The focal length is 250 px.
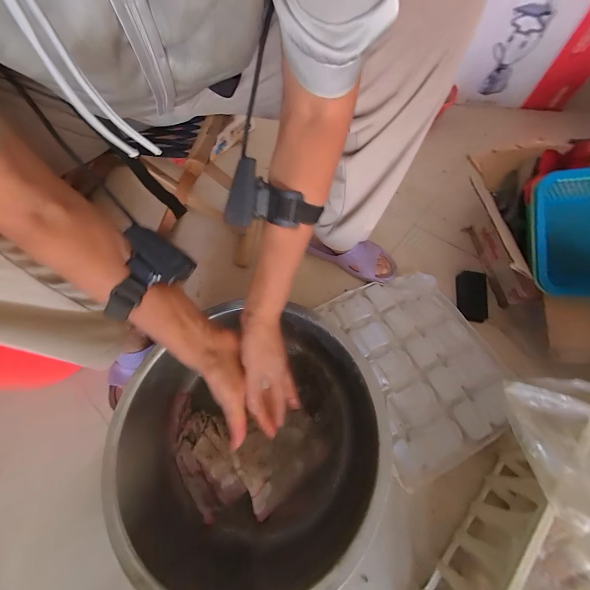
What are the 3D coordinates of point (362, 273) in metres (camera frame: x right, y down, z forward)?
(0.158, -0.049, 0.576)

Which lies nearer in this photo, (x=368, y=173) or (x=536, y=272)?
(x=368, y=173)

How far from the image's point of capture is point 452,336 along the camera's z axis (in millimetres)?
530

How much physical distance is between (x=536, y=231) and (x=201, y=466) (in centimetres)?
72.9

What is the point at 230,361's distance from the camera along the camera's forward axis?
0.977ft

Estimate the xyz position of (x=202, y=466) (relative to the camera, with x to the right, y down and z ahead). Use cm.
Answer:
(-15.9, 29.3, 42.5)

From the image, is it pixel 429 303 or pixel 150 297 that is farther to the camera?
pixel 429 303

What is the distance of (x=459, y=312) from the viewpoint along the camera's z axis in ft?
1.743

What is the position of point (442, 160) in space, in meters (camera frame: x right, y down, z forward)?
(0.482, -0.439, 0.809)

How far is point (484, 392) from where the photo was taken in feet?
1.539

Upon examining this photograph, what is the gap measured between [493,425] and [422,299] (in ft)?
0.860

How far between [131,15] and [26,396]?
2.686 feet

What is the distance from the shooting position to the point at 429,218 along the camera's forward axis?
0.743 meters

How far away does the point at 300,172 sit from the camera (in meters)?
0.246

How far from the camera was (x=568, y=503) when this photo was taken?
267 millimetres

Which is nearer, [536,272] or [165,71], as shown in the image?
[165,71]

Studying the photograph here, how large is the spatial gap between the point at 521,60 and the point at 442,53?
1084mm

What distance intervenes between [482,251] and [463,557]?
58.9 cm

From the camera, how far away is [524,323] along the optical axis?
0.505 metres

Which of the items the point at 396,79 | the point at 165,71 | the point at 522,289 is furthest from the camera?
the point at 522,289

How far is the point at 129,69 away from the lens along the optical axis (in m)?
0.172

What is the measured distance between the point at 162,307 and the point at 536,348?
0.655 meters

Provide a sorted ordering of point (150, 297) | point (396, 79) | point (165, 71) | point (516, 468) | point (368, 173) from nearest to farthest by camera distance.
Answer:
1. point (165, 71)
2. point (396, 79)
3. point (150, 297)
4. point (368, 173)
5. point (516, 468)
